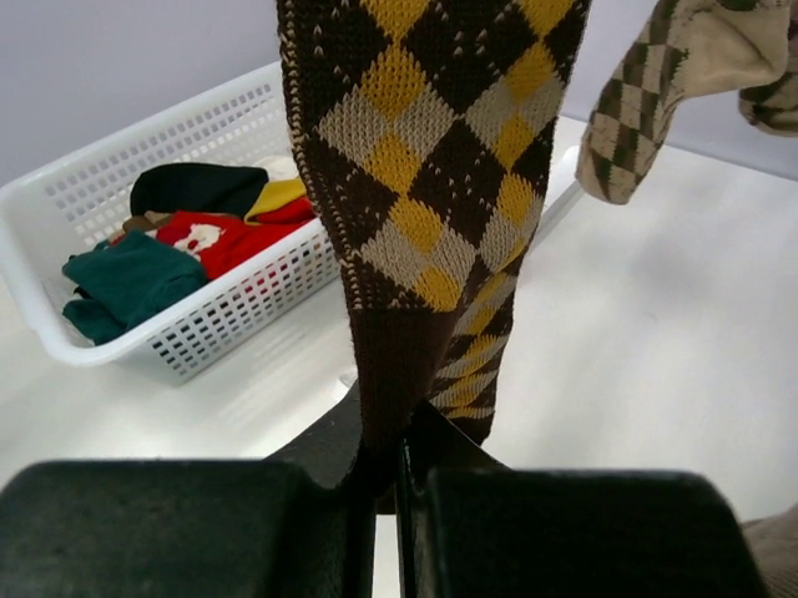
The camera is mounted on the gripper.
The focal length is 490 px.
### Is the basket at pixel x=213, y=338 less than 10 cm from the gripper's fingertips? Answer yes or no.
No

